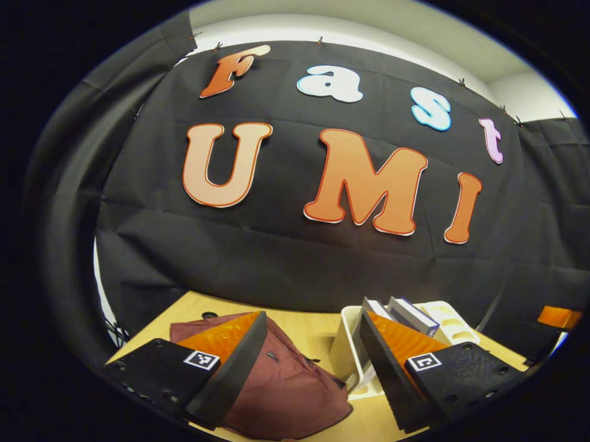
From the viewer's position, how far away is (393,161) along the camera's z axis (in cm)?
38.4

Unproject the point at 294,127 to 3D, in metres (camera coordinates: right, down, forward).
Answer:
(-0.004, -0.232, 0.388)

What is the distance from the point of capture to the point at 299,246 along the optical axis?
0.422 m

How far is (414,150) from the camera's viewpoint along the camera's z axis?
0.379 meters

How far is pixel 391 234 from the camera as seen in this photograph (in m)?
0.404

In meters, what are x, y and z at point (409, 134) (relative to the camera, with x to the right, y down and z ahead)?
(0.270, -0.241, 0.374)

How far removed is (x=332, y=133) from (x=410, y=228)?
0.302 meters

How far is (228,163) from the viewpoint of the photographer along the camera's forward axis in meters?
0.415

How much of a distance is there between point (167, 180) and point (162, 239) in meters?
0.189

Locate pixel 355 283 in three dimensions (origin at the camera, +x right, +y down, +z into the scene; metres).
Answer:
(0.139, 0.167, 0.420)

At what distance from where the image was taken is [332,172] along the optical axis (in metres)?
0.394

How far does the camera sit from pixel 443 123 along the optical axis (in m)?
0.364

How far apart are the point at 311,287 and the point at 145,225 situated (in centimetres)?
50.7

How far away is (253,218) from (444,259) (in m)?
0.495

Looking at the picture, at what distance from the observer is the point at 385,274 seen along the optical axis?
1.345ft

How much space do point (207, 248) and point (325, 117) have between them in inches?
17.73

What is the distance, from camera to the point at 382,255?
16.03 inches

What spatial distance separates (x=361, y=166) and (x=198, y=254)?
46.0 centimetres
